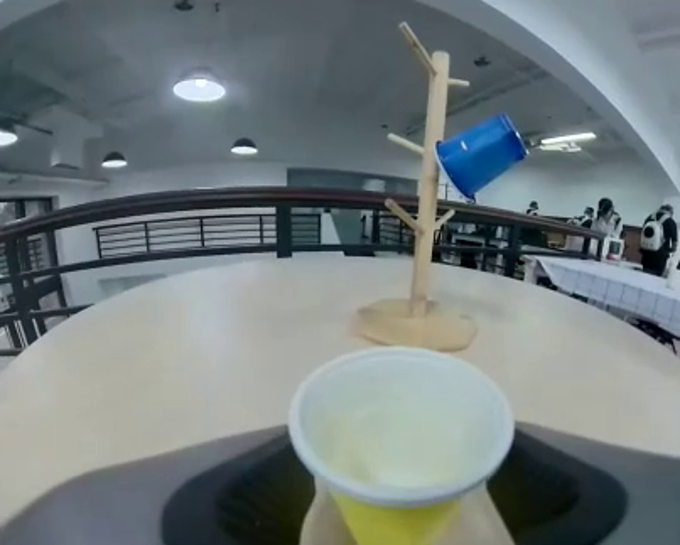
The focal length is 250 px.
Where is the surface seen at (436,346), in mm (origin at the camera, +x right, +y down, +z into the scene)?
(99, 78, 244)

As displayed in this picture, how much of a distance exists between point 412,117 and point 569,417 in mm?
6453

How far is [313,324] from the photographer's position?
1.073ft

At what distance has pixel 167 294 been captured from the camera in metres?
0.466

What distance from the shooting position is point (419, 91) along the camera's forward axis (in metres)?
4.146

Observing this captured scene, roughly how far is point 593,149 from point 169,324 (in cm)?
726.1

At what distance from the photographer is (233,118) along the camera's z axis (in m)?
5.152

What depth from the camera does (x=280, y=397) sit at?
19.1cm

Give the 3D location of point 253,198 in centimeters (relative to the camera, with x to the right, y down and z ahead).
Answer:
(-32.6, -27.7, 96.2)

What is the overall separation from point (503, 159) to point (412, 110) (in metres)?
5.945

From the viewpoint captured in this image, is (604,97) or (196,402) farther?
(604,97)

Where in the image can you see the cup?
[400, 451]

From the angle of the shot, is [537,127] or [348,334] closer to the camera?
[348,334]

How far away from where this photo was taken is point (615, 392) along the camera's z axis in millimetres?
132

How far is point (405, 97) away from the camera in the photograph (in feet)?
14.453

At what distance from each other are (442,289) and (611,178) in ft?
22.474

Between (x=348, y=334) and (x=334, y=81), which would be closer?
(x=348, y=334)

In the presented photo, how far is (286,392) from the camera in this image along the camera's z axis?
19.7cm
